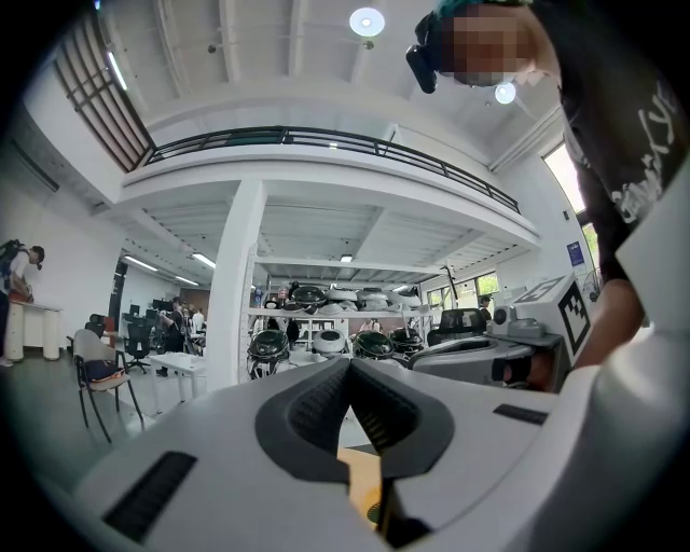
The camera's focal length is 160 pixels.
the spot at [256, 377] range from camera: 0.96 meters
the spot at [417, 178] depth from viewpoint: 1.67 meters
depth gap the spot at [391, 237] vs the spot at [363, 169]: 1.34 meters
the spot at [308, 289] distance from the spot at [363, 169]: 1.41 meters
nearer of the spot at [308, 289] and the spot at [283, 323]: The spot at [308, 289]
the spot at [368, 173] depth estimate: 1.60 meters
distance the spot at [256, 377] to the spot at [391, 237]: 2.88 meters
